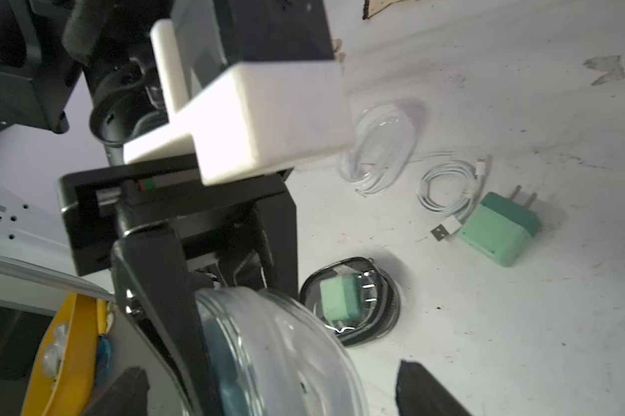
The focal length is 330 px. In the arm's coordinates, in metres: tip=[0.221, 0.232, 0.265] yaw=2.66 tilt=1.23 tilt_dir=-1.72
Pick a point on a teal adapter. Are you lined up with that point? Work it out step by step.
Teal adapter: at (502, 226)
Going straight down, the gripper lands at: (316, 393)
Offset right in the image ≈ 0.051 m
Offset up in the image ≈ 0.129 m
Image right, in the arm's axes = (cos(yaw), sin(yaw)) = (cos(2.66), sin(2.66)) = (-0.886, 0.463)
Image up, in the arm's axes = (-sin(yaw), cos(yaw)) = (-0.463, -0.886)
Move = offset right · image right + offset up · image up = 0.051 · (-0.886, 0.463) + 0.129 · (-0.463, -0.886) = (-0.105, -0.091) m
Goal = tip + move = (0.221, 0.232) + (-0.105, -0.091) = (0.116, 0.141) m
Length of the move = √((-0.105)² + (-0.091)²) = 0.139 m
Lined up (within 0.02 m)? 0.139 ≥ 0.02, so no
